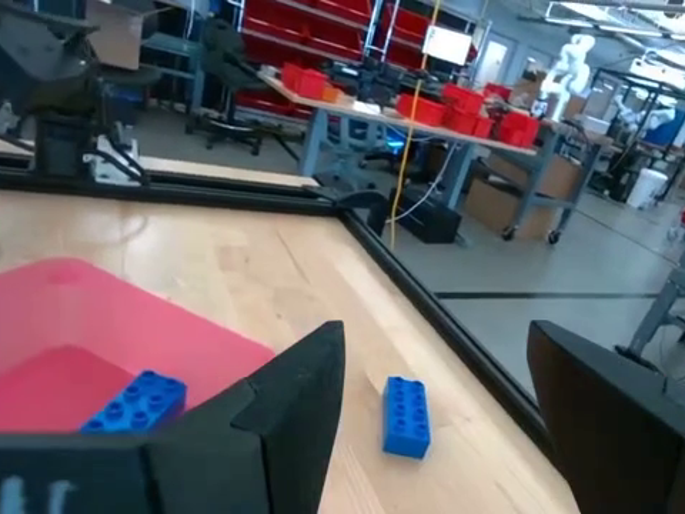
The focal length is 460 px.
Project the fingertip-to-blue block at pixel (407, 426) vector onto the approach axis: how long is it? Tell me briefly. 17.8 cm from the fingertips.
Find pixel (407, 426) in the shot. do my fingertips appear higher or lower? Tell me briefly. In the shot, the fingertips appear higher than pixel (407, 426).
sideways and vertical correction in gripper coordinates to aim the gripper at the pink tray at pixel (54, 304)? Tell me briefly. It's 24.6 cm to the left and 8.6 cm down.
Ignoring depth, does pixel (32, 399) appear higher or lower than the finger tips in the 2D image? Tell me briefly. In the 2D image, pixel (32, 399) appears lower than the finger tips.
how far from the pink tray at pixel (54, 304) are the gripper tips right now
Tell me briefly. Approximately 32.4 cm.
